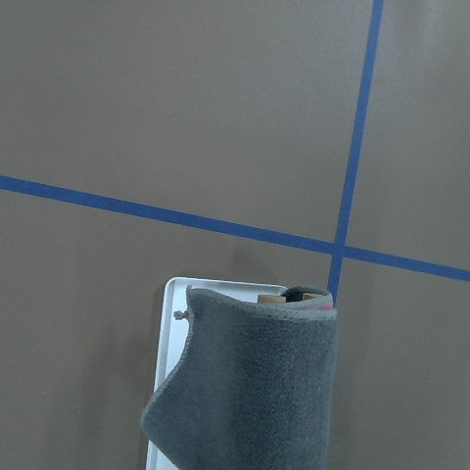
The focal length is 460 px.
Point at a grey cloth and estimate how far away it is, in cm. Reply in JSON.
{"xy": [242, 403], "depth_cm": 24.6}
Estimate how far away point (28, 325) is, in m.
0.34
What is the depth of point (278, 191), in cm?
38.3
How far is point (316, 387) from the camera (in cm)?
24.8
